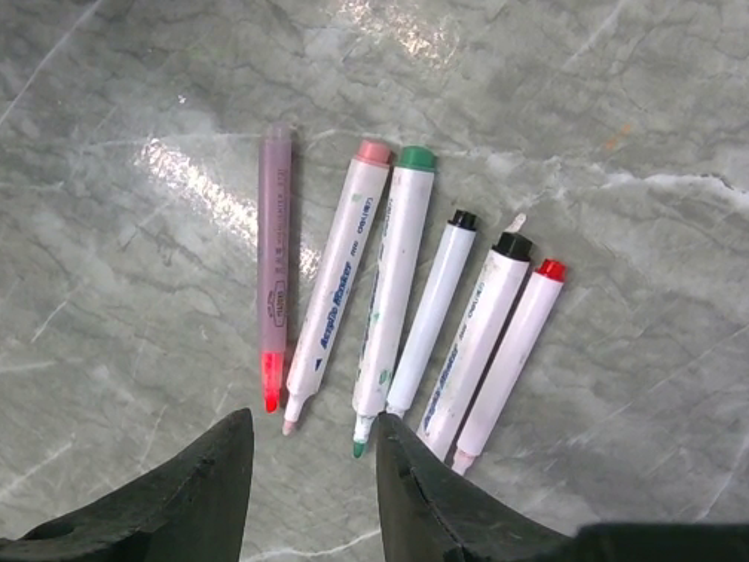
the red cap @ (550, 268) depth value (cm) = 18.2
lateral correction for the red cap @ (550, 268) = right
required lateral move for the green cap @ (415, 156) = right
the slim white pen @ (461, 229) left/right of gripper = right
